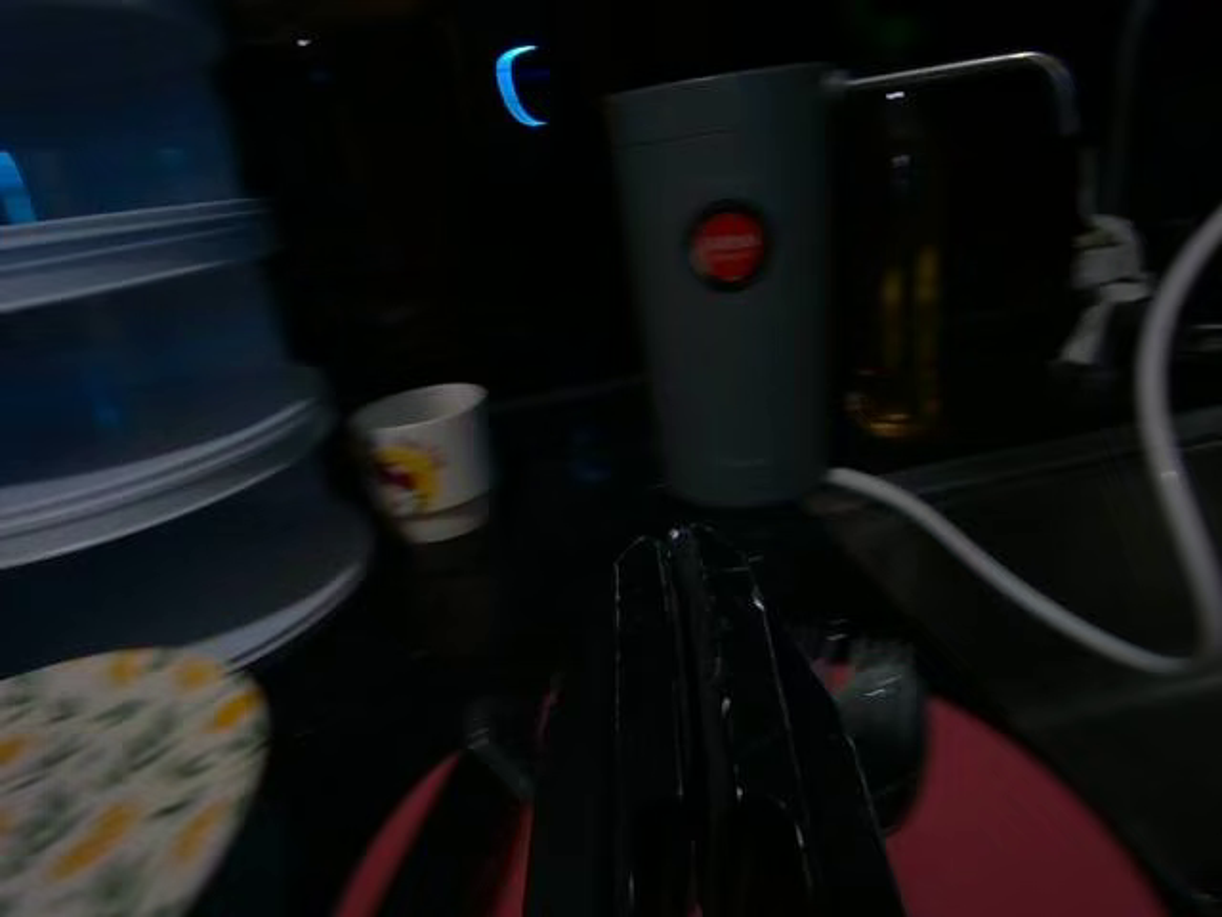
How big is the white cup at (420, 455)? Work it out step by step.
True span ≈ 10.3 cm
Opposite edges: (417, 389), (426, 542)
Span in pixels = √((426 − 417)² + (542 − 389)²) = 153 px
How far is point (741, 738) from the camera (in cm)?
6.7
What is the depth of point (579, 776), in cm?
6.5
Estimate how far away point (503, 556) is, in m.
0.464
